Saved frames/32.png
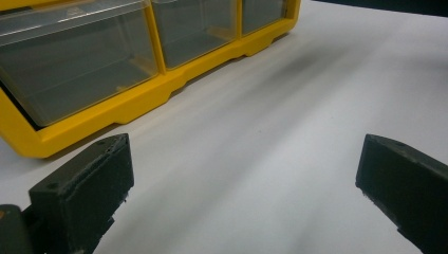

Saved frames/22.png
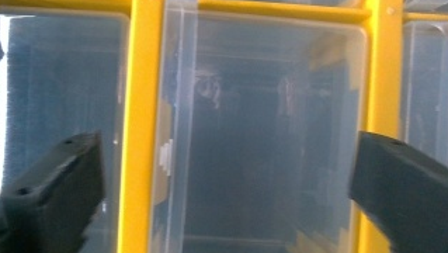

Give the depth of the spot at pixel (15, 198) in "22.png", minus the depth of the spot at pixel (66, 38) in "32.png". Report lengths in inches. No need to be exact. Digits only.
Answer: -4
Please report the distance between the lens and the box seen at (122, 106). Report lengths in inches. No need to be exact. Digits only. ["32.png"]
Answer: 8
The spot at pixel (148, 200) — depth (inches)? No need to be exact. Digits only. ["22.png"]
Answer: 5
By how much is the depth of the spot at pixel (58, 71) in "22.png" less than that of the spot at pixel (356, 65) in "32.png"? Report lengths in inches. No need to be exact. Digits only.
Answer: 7
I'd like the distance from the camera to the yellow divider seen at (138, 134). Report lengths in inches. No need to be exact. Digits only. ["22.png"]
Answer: 5
